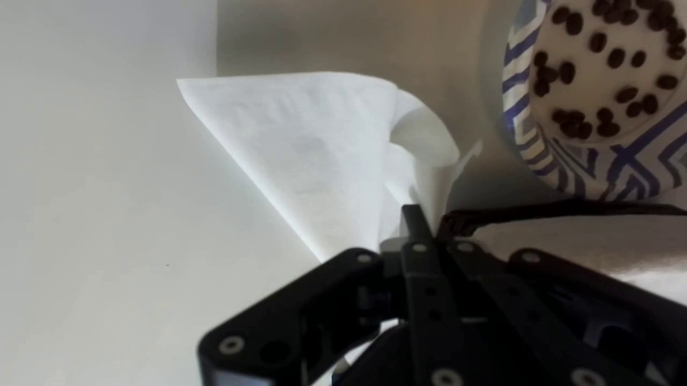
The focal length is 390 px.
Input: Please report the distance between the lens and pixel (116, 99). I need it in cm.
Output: Roughly 21.3 centimetres from the viewpoint.
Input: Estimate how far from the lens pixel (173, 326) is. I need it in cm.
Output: The camera is 26.8 centimetres from pixel (173, 326).
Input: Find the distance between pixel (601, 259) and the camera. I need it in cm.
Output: The depth is 17.5 centimetres.
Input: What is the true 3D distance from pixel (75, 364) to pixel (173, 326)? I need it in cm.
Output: I get 7.5 centimetres.
